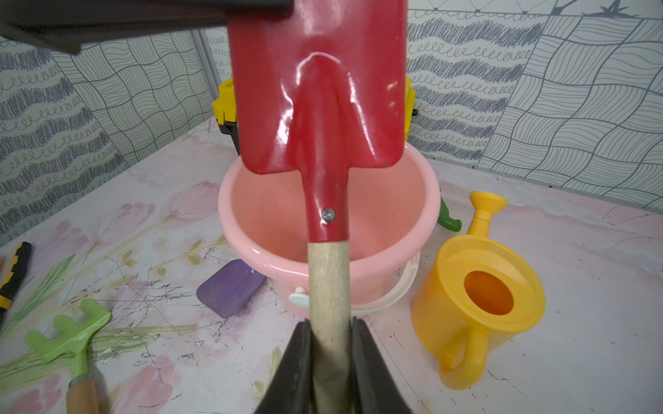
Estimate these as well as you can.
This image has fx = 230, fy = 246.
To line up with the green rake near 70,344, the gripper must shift left.
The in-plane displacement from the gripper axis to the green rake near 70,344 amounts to 34 centimetres left and 20 centimetres down.
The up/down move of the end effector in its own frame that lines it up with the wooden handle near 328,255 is 3 centimetres up.
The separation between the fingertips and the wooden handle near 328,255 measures 3 centimetres.
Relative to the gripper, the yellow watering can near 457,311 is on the right.
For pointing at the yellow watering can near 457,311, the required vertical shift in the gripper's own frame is down.
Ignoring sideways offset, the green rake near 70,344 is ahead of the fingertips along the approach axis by 13 centimetres.
